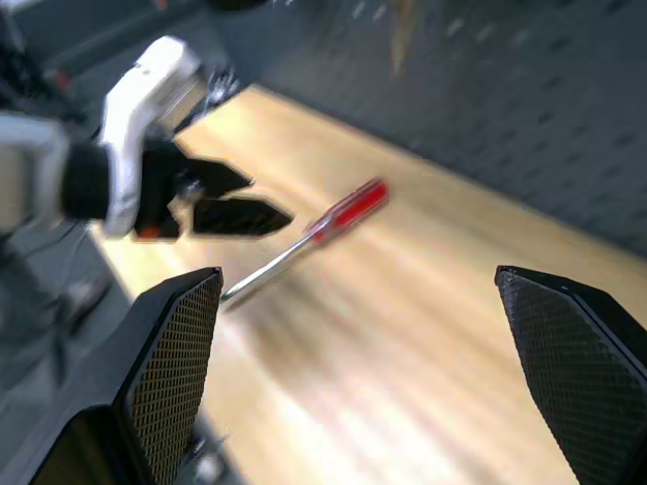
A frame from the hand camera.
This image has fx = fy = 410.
What's the range from the camera to the point at (521, 160)?
30.7 cm.

Could you estimate how far the point at (479, 25) is from the camera?
26.0 cm.

From this vantage point, how far off is the point at (492, 76)?
27.8 cm.

